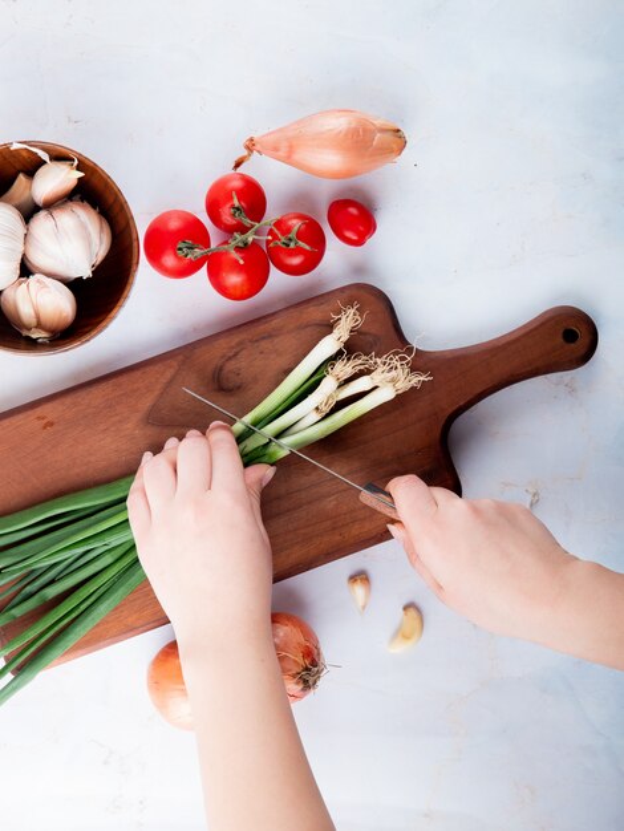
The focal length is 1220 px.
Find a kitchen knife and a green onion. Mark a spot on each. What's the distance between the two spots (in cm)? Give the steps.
Kitchen knife: at (365, 490), depth: about 68.8 cm
Green onion: at (304, 367), depth: about 72.7 cm
Offset across the image: about 7.9 cm
Depth offset = 72.7 - 68.8 = 3.9 cm
Distance = sqrt(offset across the image^2 + depth offset^2) = sqrt(7.9^2 + 3.9^2) = 8.8 cm
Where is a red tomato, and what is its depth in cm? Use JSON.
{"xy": [169, 242], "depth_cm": 72.8}
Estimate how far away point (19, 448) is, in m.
0.739
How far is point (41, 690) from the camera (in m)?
0.779
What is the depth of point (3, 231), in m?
0.688
